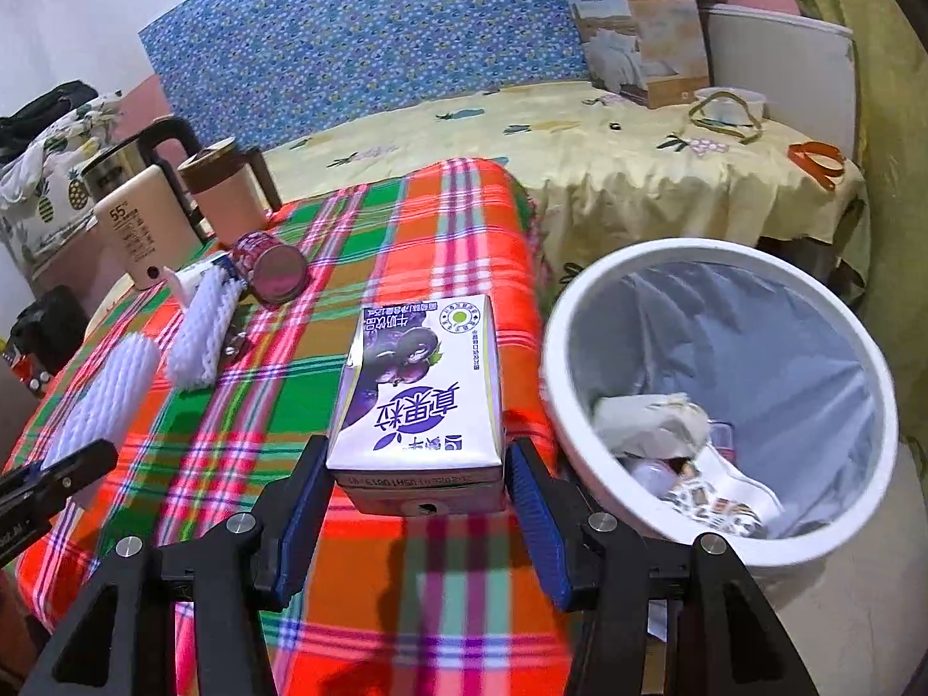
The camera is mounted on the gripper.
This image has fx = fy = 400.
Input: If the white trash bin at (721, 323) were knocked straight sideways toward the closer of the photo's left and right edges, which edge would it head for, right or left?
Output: Right
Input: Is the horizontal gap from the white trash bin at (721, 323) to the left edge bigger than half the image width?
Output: Yes
